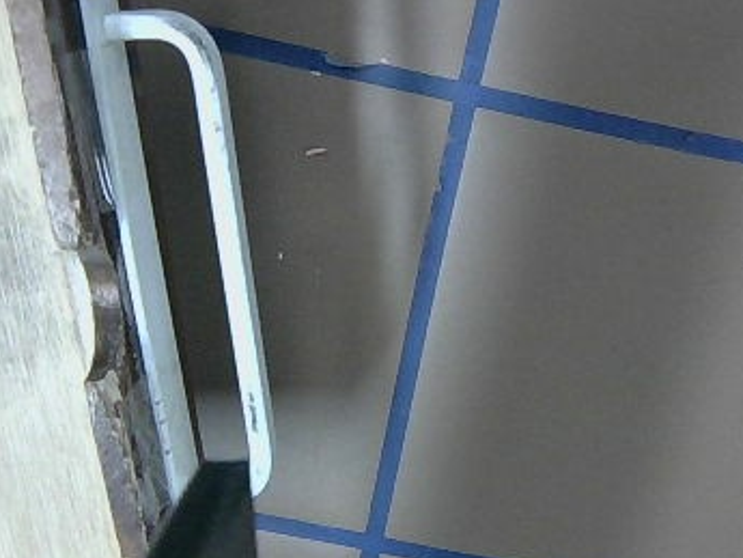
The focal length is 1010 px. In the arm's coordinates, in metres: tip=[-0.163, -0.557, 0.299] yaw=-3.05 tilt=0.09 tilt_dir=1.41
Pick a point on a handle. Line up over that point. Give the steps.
Handle: at (108, 26)
Where the gripper would land: (536, 128)
Gap right in the image ≈ -0.122 m
Gap up in the image ≈ 0.059 m
Image right, in the arm's axes = (cos(yaw), sin(yaw)) = (cos(-3.05), sin(-3.05)) = (-0.996, -0.091)
Image up, in the arm's axes = (-sin(yaw), cos(yaw)) = (0.091, -0.996)
Move = gap right × image right + gap up × image up = -0.122 × (-0.996, -0.091) + 0.059 × (0.091, -0.996) = (0.127, -0.048) m
Target = tip + move = (-0.163, -0.557) + (0.127, -0.048) = (-0.036, -0.605) m
Distance to move = √(0.127² + (-0.048)²) = 0.136 m
Lined up before the move (within 0.02 m)? 0.136 ≥ 0.02, so no
